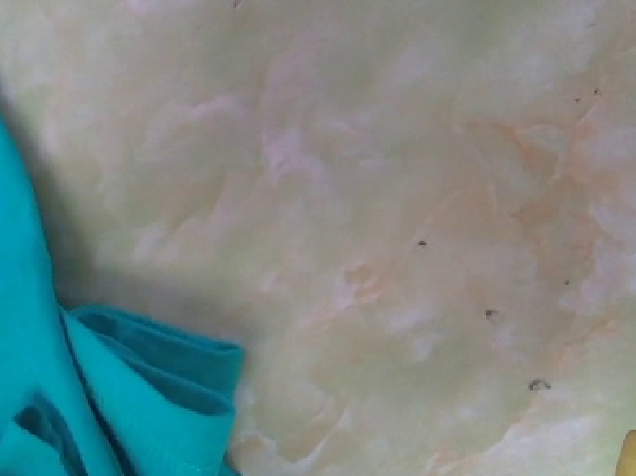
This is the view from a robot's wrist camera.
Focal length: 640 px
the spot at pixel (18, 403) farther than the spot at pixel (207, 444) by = 3.4 cm.
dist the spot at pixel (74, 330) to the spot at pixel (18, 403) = 3.4 cm.
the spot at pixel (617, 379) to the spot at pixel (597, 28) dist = 7.9 cm.
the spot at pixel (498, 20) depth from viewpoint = 15.2 cm.
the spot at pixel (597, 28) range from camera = 14.6 cm.
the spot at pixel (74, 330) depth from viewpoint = 16.1 cm.
